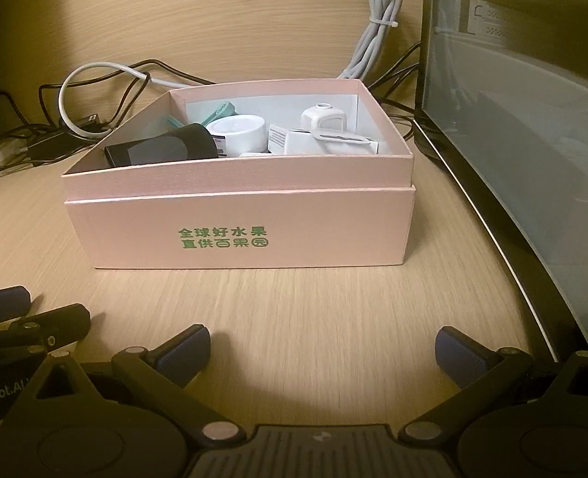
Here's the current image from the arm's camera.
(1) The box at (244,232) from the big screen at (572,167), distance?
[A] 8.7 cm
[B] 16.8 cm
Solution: B
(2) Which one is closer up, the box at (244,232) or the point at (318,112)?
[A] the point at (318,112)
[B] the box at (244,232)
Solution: B
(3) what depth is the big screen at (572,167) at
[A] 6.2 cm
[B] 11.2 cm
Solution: B
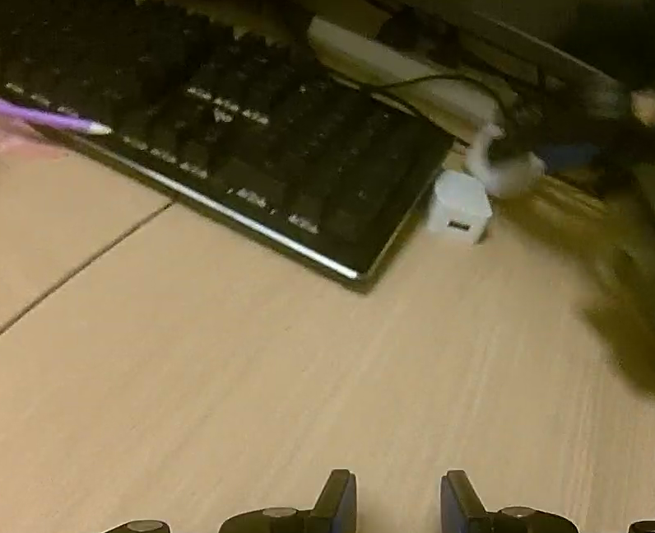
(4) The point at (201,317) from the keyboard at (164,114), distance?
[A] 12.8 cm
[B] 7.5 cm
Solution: A
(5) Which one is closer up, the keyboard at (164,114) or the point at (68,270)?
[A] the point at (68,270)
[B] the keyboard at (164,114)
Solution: A
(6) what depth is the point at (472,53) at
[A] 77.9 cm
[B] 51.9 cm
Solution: B
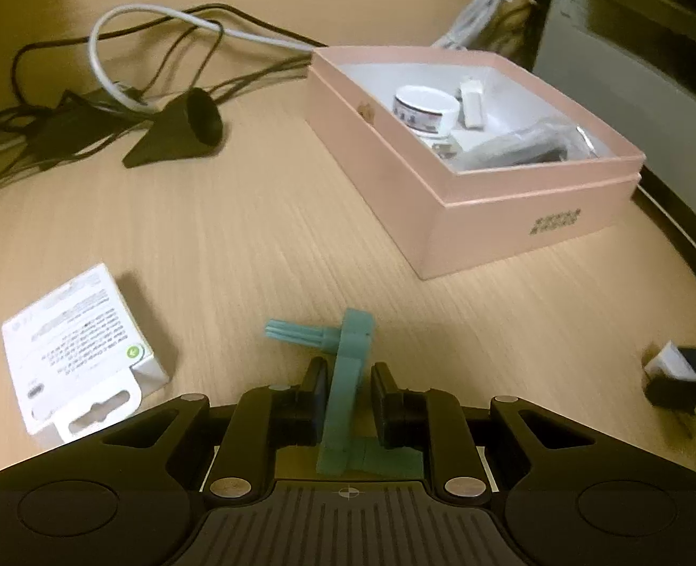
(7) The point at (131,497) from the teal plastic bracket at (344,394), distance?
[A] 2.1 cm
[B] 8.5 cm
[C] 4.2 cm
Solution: B
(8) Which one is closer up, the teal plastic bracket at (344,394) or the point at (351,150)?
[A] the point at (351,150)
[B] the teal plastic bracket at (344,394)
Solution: B
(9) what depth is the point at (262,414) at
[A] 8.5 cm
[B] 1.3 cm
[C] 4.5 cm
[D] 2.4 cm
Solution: A
